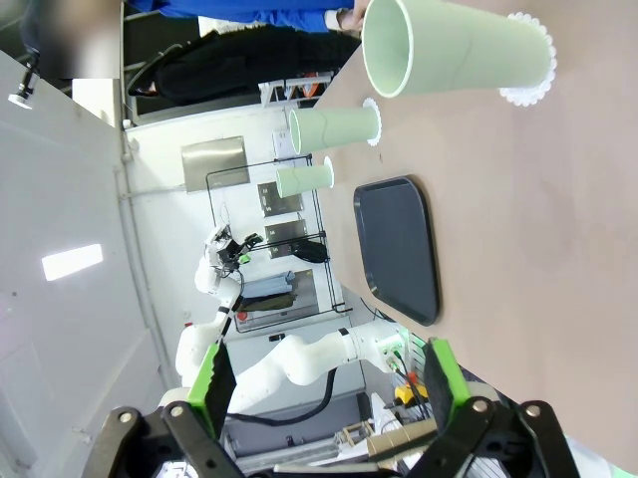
Question: The point at x=220, y=64 further away than the point at x=256, y=204? (yes/no)
Answer: No.

Question: Estimate depth: the point at x=345, y=173. (in inches)
Answer: 36.6 in.

Question: Report the depth value at the point at x=308, y=97. (in inches)
Answer: 137.1 in.

Question: Can you tell how far the point at x=442, y=50 is from the camera, in inches?
Answer: 8.6 in.

